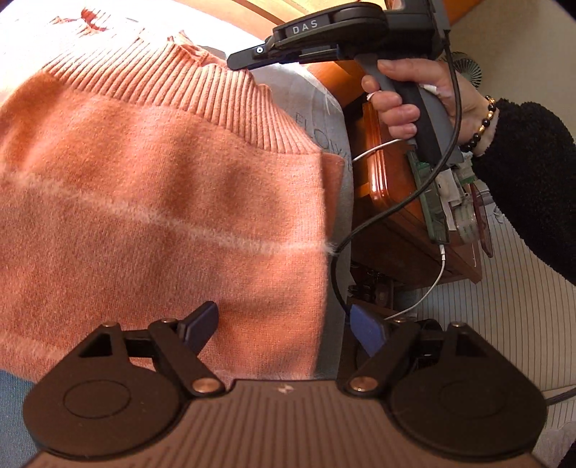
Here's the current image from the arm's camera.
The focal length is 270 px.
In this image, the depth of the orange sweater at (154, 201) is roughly 137 mm.
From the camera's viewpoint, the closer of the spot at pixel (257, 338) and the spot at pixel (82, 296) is the spot at pixel (82, 296).
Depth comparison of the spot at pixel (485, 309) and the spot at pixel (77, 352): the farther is the spot at pixel (485, 309).
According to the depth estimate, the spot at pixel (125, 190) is 129 mm from the camera.
